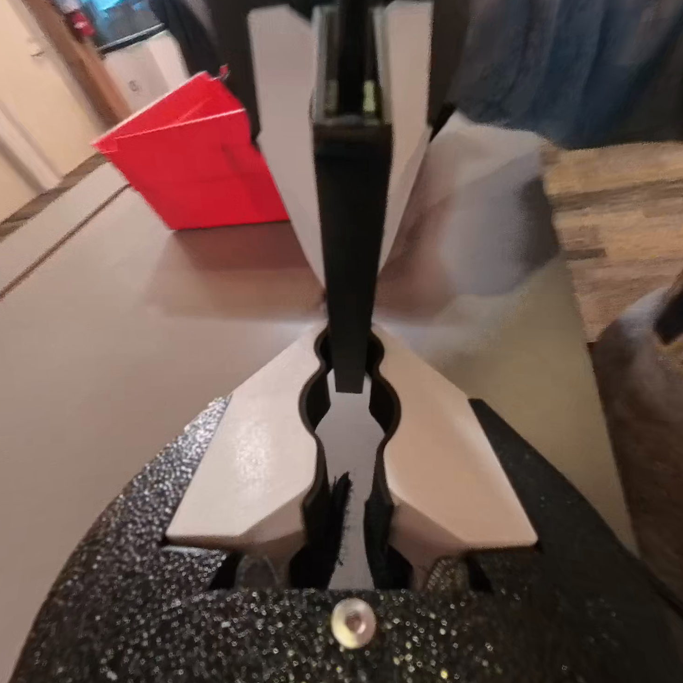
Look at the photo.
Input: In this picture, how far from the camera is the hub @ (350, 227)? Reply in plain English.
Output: The z-distance from the camera to the hub @ (350, 227) is 2.8 inches.
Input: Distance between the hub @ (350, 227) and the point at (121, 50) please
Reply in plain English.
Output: Between the hub @ (350, 227) and the point at (121, 50), the distance is 195.8 inches.
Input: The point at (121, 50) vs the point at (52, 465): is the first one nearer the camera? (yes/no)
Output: No
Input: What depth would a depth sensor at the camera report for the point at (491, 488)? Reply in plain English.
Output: From the viewpoint of this photo, the point at (491, 488) is 2.8 inches away.
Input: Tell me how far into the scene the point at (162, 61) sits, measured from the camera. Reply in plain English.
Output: Along the camera's viewing axis, the point at (162, 61) is 148.5 inches out.
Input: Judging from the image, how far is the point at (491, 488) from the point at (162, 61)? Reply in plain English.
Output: The vector from the point at (491, 488) to the point at (162, 61) has a length of 191.7 inches.
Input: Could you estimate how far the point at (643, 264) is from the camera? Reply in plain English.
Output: The camera sees the point at (643, 264) at a depth of 44.9 inches.
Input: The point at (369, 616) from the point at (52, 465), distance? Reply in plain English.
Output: The actual distance between the point at (369, 616) and the point at (52, 465) is close to 10.8 inches.
